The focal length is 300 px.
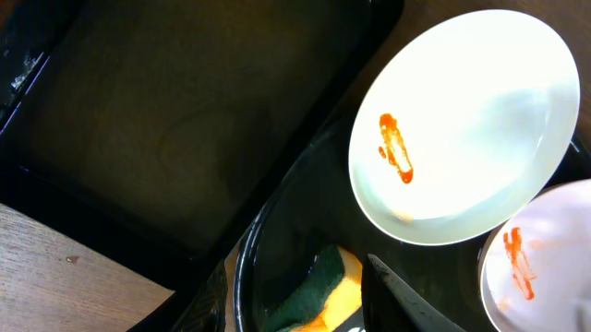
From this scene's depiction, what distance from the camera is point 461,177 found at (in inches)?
10.58

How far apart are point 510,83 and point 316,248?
211 millimetres

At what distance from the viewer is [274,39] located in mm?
230

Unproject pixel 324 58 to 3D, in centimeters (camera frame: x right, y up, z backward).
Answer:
(2.2, 8.6, -23.9)

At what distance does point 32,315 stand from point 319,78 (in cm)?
30.5

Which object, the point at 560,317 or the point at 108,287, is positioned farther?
the point at 560,317

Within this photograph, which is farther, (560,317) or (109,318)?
(560,317)

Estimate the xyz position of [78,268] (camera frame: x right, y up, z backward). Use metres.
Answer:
(-0.179, -0.084, -0.243)

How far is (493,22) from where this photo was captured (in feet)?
0.661

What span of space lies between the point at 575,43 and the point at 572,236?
18.8cm

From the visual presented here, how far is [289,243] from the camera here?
0.868ft

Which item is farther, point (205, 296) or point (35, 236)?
point (35, 236)

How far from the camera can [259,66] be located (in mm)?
232

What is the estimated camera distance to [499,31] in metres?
0.209

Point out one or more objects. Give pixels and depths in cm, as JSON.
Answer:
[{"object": "smaller rectangular black tray", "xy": [166, 120], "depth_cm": 23.0}, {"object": "orange-and-green sponge", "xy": [319, 291], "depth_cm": 23.7}]

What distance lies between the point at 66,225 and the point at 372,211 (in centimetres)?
24.4

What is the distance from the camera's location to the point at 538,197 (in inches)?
10.89

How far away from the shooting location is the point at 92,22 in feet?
0.691
